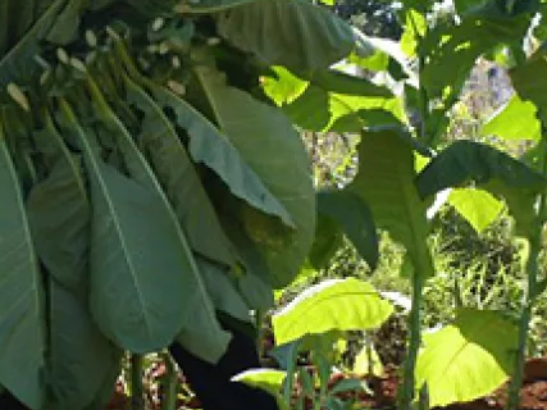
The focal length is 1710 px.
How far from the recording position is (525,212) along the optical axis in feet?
12.1

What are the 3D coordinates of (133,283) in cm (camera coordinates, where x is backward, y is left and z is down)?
(-303, 25, 14)

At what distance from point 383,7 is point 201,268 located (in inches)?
479

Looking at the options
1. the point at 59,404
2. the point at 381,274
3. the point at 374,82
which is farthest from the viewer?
the point at 381,274

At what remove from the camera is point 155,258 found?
121 inches

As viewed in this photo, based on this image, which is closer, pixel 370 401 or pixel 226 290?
pixel 226 290

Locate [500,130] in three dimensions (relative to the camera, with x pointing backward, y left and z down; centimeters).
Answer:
(-395, -51, -17)

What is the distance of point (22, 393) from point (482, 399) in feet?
5.42

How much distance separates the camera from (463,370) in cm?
388

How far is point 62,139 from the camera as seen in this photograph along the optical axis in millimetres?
3244

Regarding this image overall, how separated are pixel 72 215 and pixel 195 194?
9.8 inches

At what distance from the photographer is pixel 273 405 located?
3638mm

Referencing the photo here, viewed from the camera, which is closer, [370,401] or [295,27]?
[295,27]

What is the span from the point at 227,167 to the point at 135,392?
83 centimetres

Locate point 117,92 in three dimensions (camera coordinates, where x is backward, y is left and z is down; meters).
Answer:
(-3.37, 0.31, -0.22)

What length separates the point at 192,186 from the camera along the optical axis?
326cm

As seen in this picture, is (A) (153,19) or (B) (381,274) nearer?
(A) (153,19)

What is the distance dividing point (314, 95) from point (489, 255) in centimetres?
249

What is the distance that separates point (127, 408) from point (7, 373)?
1138 millimetres

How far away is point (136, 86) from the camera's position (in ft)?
11.0

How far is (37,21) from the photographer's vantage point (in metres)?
3.28

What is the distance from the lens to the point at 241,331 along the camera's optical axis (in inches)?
139

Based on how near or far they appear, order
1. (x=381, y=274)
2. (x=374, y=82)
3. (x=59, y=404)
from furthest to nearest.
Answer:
1. (x=381, y=274)
2. (x=374, y=82)
3. (x=59, y=404)
